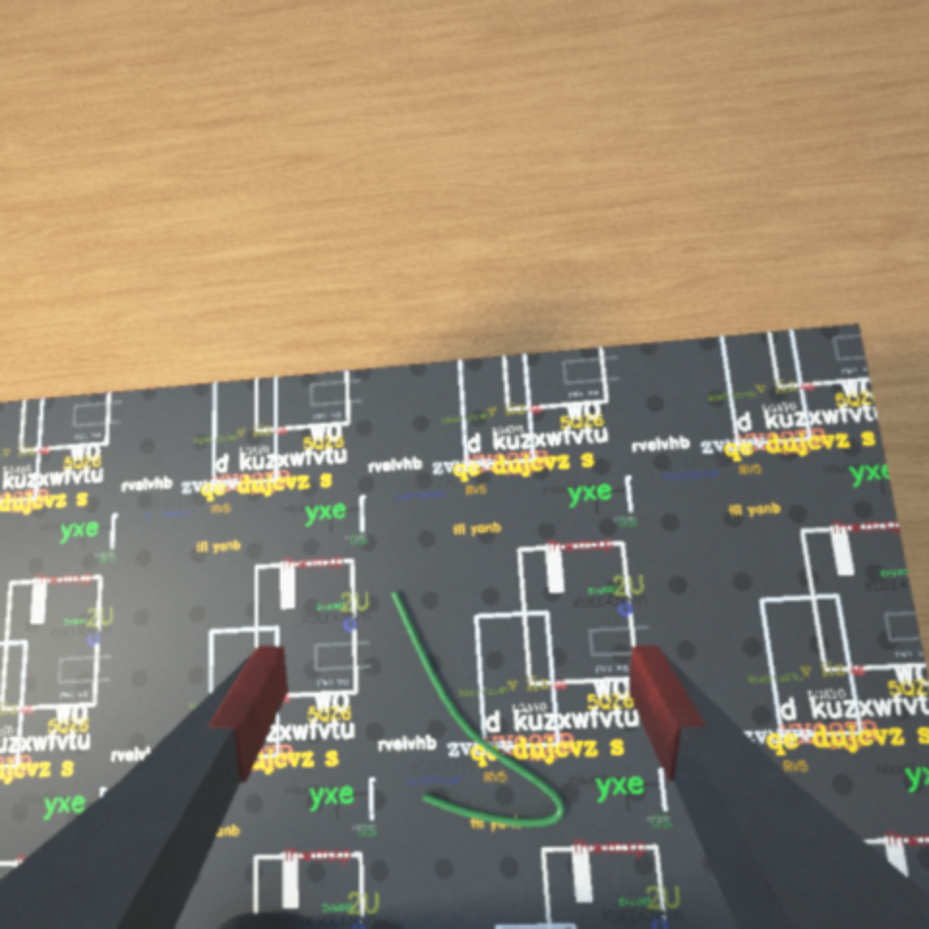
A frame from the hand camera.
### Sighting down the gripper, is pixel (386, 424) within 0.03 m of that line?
No.

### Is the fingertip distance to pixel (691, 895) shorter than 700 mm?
Yes.

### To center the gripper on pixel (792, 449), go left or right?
Right.

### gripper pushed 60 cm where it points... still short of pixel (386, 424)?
No.

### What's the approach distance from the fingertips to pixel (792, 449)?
~25.4 cm.

